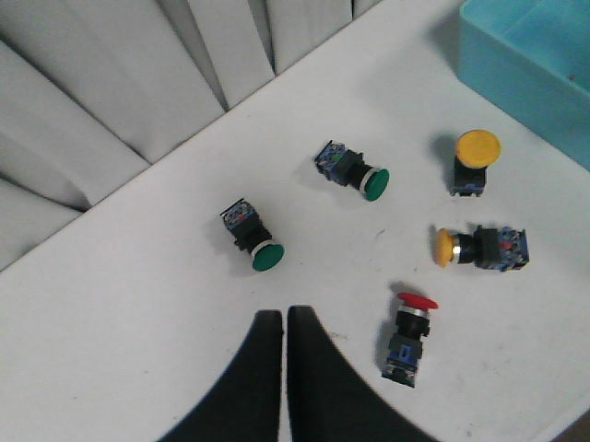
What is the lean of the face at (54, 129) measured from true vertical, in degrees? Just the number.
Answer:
9
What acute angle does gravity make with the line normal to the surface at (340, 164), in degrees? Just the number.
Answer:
3
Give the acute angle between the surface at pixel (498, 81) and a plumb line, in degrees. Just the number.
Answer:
4
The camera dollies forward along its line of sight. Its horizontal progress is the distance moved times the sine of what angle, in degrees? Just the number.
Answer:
24
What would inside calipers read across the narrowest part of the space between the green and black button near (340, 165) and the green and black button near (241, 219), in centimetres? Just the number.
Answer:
8.4
